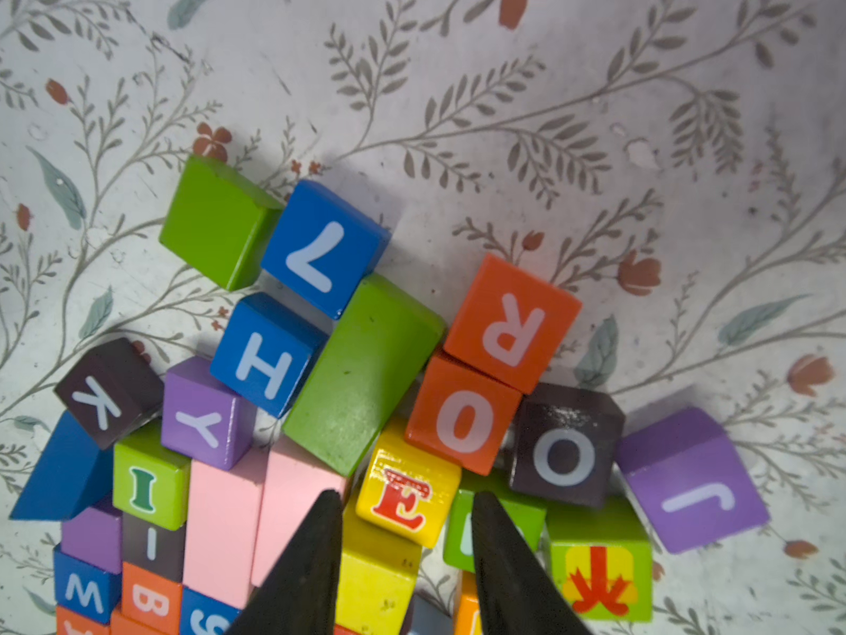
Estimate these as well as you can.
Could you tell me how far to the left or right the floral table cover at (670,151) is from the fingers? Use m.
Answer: 0.073 right
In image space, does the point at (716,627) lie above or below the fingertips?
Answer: below
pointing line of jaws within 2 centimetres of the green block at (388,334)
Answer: no
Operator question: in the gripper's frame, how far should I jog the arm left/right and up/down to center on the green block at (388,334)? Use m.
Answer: 0.007 left, 0.034 up
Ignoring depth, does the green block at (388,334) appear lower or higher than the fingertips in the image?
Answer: higher
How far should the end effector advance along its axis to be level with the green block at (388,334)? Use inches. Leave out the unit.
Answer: 1.3
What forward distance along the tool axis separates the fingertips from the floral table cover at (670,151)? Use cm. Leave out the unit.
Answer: 4.6
